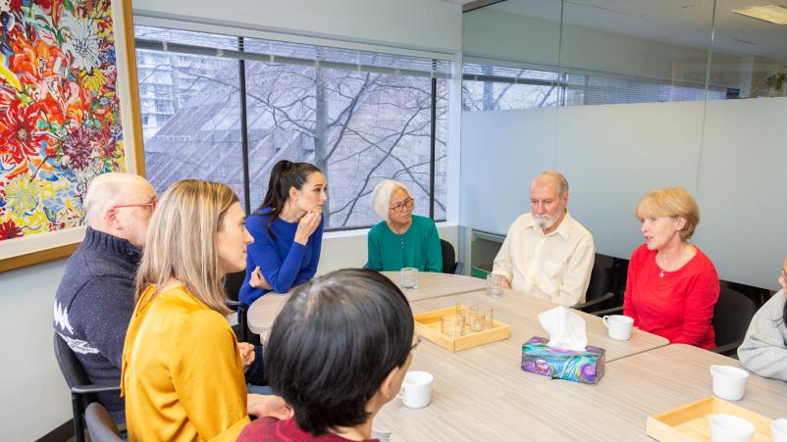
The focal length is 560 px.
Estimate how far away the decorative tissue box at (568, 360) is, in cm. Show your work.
Endpoints: (521, 353), (604, 368)
Actual span ≈ 25.4 cm
Span in pixels = √((604 - 521)² + (368 - 353)²) = 84 px
Depth = focal length · actual span / span in pixels = 560 · 25.4 / 84 = 169.3 cm
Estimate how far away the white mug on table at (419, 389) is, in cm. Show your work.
Endpoints: (416, 370), (416, 408)
Actual span ≈ 10.1 cm
Span in pixels = 408 - 370 = 38 px
Depth = focal length · actual span / span in pixels = 560 · 10.1 / 38 = 148.8 cm
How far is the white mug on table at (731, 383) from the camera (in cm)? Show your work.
Endpoints: (709, 374), (749, 374)
Actual span ≈ 10.8 cm
Span in pixels = 749 - 709 = 40 px
Depth = focal length · actual span / span in pixels = 560 · 10.8 / 40 = 151.2 cm
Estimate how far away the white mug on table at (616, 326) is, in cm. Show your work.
Endpoints: (602, 321), (633, 321)
Actual span ≈ 11.4 cm
Span in pixels = 633 - 602 = 31 px
Depth = focal length · actual span / span in pixels = 560 · 11.4 / 31 = 205.9 cm
